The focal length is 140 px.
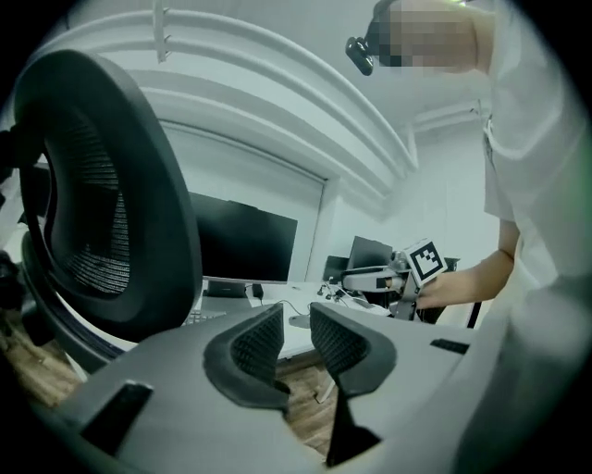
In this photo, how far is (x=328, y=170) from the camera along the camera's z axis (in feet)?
4.24

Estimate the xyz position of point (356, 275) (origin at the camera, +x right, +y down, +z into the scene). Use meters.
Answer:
(0.109, 0.072, 0.242)

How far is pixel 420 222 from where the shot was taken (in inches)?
58.12

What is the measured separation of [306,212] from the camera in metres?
1.41

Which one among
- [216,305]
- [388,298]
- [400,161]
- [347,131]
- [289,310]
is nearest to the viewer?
[388,298]

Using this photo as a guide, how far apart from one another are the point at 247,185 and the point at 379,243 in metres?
1.20

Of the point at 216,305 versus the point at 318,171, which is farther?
the point at 318,171

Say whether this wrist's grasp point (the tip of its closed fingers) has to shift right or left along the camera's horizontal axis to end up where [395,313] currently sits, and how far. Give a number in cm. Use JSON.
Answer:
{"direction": "right", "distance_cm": 18.7}

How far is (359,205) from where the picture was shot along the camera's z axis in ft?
5.23

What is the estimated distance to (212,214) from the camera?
495mm

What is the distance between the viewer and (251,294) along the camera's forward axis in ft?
2.31

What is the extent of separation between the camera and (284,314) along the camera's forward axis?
595mm

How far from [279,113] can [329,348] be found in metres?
1.33

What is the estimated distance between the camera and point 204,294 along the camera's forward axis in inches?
21.60

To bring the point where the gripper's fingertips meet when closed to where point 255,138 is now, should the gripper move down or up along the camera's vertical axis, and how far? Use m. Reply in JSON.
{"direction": "up", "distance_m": 0.840}

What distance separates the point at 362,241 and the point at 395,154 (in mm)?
1596

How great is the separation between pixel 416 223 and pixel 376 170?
0.89 metres

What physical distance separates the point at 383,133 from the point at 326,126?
501mm

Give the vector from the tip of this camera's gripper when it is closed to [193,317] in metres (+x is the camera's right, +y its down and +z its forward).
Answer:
(-0.358, 0.220, 0.258)

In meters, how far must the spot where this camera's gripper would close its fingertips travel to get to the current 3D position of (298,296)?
0.79

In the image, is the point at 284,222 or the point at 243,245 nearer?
the point at 243,245

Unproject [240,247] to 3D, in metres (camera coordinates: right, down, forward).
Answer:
(-0.240, 0.047, 0.557)

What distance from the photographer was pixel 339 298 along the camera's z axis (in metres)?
0.86

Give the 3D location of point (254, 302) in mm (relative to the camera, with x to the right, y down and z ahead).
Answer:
(-211, 327, 638)

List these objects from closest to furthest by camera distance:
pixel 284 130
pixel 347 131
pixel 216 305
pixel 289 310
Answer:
pixel 216 305 < pixel 289 310 < pixel 284 130 < pixel 347 131

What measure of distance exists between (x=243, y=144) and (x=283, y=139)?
0.34 meters

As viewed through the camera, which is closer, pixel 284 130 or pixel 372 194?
pixel 284 130
